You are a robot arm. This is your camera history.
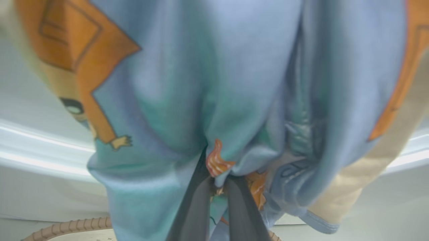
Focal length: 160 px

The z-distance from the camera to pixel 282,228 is 33cm.
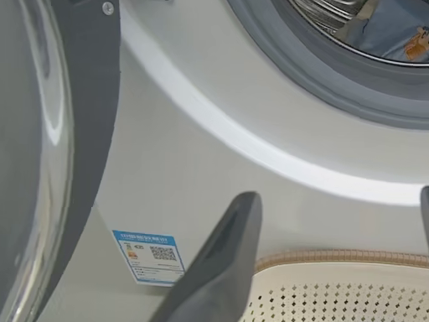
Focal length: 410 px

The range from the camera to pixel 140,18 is 31cm.
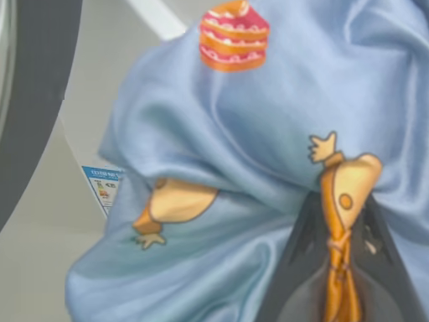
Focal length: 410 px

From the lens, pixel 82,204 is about 55cm away.
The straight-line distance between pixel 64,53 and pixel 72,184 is 33cm.
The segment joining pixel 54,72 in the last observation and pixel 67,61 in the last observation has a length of 1cm.
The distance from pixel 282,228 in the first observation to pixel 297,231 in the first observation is 4cm.
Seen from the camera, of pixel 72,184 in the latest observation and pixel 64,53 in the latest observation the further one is pixel 72,184 in the latest observation.
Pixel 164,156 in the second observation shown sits 38cm from the camera.
